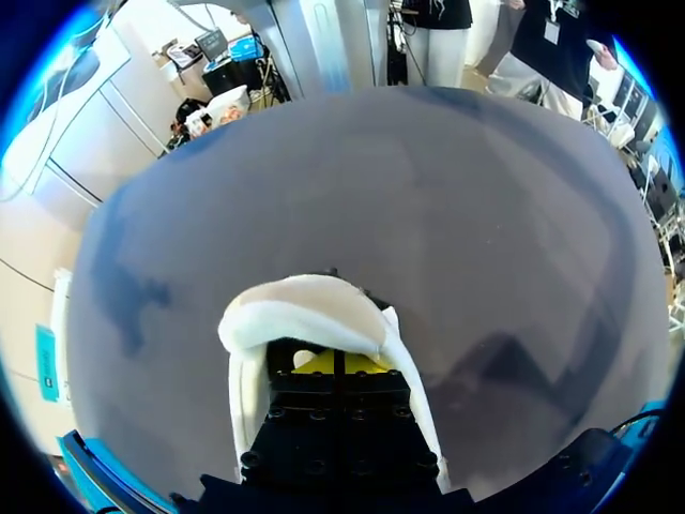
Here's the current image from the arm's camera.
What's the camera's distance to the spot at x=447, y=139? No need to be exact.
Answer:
Depth: 222 millimetres.
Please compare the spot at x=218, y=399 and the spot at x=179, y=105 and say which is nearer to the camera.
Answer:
The spot at x=218, y=399 sits closer.
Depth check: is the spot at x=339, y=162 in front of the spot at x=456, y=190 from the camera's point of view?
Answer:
no
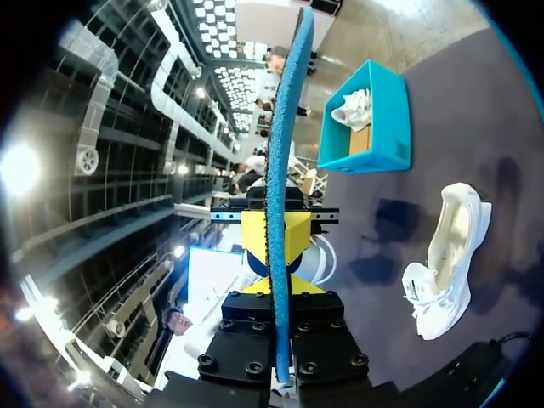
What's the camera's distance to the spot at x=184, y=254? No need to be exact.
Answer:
Depth: 6263 millimetres.
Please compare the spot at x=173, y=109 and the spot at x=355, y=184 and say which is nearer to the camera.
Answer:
The spot at x=355, y=184 sits closer.
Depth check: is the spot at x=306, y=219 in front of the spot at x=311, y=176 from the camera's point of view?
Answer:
yes
